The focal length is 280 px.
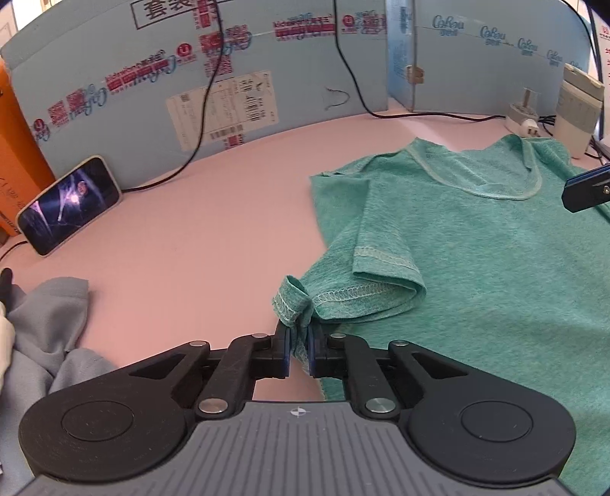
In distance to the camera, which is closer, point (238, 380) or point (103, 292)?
point (238, 380)

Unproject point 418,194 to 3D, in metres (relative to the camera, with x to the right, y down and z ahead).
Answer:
(0.112, -0.056, 0.240)

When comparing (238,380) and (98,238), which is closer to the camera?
(238,380)

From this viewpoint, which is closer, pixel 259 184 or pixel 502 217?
pixel 502 217

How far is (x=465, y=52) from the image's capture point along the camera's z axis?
28.5 cm

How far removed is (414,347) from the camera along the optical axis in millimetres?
91

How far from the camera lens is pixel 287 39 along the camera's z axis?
0.26 metres

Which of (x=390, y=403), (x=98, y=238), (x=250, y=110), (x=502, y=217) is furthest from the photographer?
(x=250, y=110)

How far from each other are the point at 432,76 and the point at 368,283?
35.6 cm

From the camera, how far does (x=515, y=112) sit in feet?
0.98

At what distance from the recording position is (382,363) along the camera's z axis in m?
0.09

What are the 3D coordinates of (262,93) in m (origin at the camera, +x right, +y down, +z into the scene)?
(-0.042, -0.195, 0.305)

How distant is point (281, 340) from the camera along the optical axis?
10.8 cm

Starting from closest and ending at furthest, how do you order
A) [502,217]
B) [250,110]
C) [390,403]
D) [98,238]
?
[390,403], [502,217], [98,238], [250,110]

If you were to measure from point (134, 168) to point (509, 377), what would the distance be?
0.42m

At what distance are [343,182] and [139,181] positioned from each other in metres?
0.26

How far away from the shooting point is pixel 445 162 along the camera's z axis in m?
0.27

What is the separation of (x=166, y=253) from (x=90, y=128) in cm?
19.5

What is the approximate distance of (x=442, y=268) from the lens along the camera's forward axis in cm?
18.7

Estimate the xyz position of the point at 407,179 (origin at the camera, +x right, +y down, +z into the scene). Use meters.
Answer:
(0.107, -0.073, 0.255)

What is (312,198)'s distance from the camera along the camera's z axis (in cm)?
25.9

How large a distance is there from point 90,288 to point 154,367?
0.697ft

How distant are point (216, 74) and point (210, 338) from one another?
279mm
